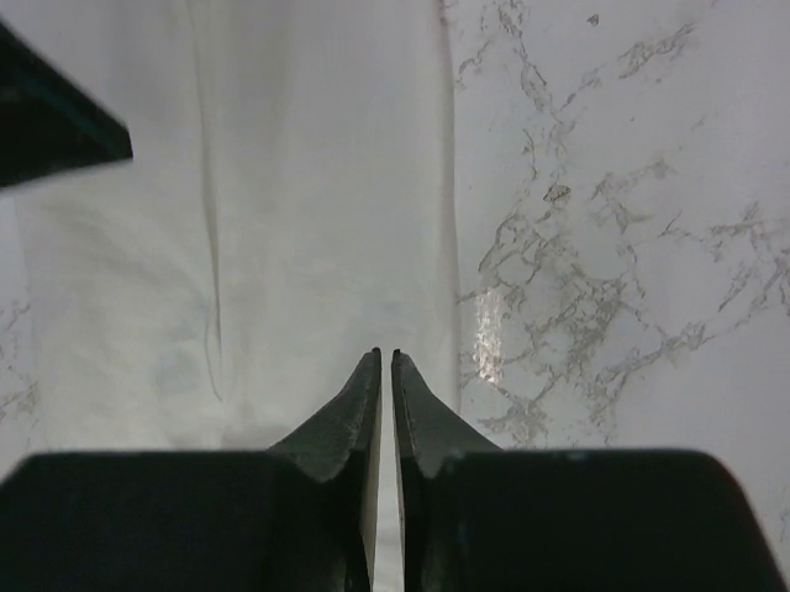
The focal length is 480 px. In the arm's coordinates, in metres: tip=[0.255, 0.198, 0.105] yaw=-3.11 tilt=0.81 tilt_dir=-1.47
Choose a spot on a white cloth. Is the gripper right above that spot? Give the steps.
White cloth: at (217, 276)
Spot straight below the gripper: (402, 327)
Error right in the picture ~ -0.093 m
Error up in the picture ~ 0.027 m
Picture right, in the arm's axes = (cos(yaw), sin(yaw)) = (cos(-3.11), sin(-3.11)) = (-1.000, -0.032)
Picture up, in the arm's axes = (-sin(yaw), cos(yaw)) = (0.032, -1.000)
Move = error right * picture right + error up * picture up = -0.093 * (-1.000, -0.032) + 0.027 * (0.032, -1.000) = (0.094, -0.024) m
Goal = tip + move = (0.255, 0.198) + (0.094, -0.024) = (0.349, 0.174) m
Length of the move = sqrt(0.094**2 + (-0.024)**2) = 0.097 m
Lined up (within 0.02 m)? 0.097 >= 0.02, so no
